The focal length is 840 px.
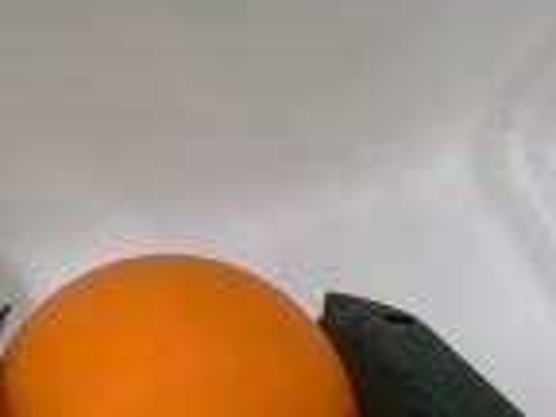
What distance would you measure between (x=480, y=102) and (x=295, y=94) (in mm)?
68

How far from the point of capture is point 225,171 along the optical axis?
0.846ft

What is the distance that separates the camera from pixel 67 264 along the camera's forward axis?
25.4cm

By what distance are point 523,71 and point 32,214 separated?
0.151m

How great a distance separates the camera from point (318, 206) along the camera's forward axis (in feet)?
0.911

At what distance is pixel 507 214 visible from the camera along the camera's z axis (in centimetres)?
28.7

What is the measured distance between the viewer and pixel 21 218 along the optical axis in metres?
0.235

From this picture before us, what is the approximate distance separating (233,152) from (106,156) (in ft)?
0.135

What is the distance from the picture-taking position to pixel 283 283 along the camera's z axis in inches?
10.47

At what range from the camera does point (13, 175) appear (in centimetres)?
21.8

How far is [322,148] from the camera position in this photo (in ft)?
0.881

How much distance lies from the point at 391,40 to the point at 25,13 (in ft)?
0.342

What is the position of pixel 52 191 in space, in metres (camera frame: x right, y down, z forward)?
(-0.063, -0.005, 0.231)

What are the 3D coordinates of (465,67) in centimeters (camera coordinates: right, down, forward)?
(5.1, -4.0, 26.5)

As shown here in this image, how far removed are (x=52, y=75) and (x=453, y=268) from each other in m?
0.142

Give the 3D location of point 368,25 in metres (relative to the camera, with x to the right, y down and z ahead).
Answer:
(0.021, -0.046, 0.232)

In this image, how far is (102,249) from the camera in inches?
10.12

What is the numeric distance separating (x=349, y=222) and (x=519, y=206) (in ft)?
0.173
